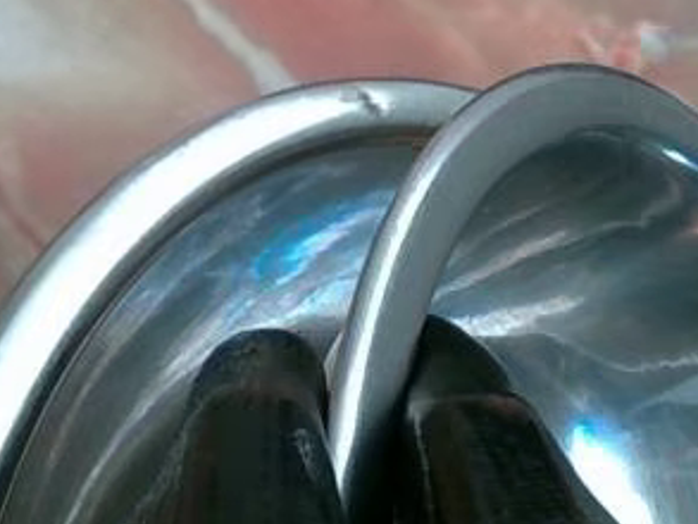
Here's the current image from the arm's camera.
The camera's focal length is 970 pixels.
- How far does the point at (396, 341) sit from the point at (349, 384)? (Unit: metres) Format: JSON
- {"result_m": 0.006}
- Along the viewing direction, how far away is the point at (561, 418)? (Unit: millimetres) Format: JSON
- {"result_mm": 155}
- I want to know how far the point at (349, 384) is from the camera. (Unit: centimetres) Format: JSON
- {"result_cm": 7.9}
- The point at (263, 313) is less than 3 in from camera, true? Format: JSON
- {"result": false}
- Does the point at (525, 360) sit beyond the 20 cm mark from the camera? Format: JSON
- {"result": false}
